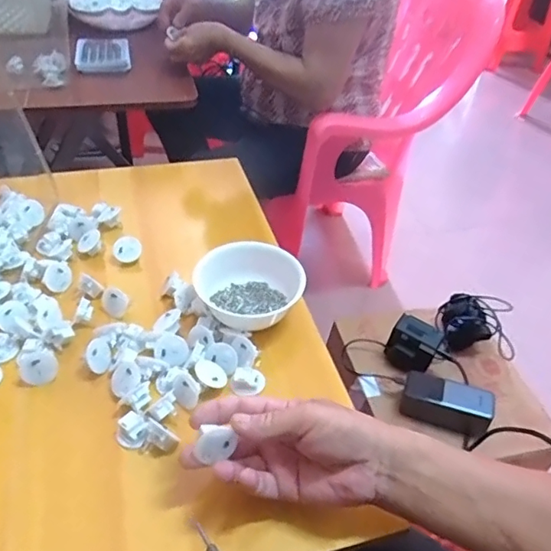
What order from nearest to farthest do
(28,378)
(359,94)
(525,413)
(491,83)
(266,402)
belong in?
(266,402), (28,378), (525,413), (359,94), (491,83)

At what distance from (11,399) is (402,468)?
0.35m

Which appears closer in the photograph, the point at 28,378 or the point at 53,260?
the point at 28,378

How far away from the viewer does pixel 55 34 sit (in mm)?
960

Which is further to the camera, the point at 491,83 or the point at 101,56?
the point at 491,83

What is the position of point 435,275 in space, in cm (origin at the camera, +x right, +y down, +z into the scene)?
(53.1, -0.1, 174.5)

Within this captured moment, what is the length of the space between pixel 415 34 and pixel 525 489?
1115 millimetres

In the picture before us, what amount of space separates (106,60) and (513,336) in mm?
1313

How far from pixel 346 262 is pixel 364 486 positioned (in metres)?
1.05

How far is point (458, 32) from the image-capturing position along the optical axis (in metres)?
1.12

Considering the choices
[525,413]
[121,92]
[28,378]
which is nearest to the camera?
[28,378]

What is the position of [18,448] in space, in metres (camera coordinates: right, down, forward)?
(-0.220, 0.148, 0.451)

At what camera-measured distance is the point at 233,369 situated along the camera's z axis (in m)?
0.51

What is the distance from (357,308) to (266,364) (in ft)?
2.71

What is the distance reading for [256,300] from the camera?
0.58m

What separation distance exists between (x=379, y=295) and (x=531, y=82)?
1.83 metres

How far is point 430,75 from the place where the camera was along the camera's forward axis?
121.9 centimetres

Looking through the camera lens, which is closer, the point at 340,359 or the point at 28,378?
the point at 28,378

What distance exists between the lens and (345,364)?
88.3 centimetres

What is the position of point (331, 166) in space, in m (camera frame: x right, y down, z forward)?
(0.115, -0.224, 1.081)

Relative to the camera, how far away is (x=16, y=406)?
47.3 cm

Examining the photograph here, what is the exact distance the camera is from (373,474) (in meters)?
0.38

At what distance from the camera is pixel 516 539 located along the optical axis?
0.36 meters
